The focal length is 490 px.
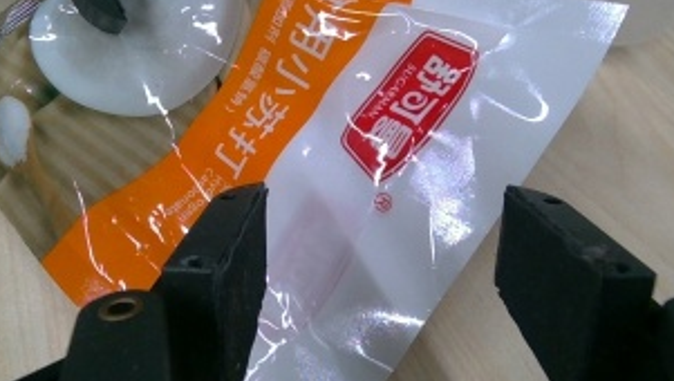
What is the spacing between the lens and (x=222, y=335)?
0.228ft

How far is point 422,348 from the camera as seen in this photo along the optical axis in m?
0.142

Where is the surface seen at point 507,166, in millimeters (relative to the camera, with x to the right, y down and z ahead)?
(48, -7, 138)

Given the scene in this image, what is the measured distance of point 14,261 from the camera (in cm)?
16.4

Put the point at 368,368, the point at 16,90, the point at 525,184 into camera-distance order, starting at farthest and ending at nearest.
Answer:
the point at 16,90
the point at 525,184
the point at 368,368

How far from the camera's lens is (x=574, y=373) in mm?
74

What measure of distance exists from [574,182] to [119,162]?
15.6cm

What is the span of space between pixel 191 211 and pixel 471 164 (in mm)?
91

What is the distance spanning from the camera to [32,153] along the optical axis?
0.577 feet

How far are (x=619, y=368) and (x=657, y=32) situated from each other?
0.540ft

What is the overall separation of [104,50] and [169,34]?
0.026m

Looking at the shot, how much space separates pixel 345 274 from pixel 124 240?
74 millimetres

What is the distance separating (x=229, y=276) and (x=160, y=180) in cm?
10.8

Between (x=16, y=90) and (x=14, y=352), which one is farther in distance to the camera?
(x=16, y=90)

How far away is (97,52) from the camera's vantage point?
7.09 inches

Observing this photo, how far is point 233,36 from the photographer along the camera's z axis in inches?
6.88

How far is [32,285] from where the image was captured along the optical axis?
0.160m

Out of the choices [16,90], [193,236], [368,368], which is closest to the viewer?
[193,236]

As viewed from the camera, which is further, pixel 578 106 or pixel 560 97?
pixel 578 106

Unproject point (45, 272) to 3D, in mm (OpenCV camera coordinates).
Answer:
(-97, 27, 161)

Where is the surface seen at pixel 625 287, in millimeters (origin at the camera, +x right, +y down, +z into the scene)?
(40, 14, 68)

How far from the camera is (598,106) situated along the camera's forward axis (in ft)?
0.570
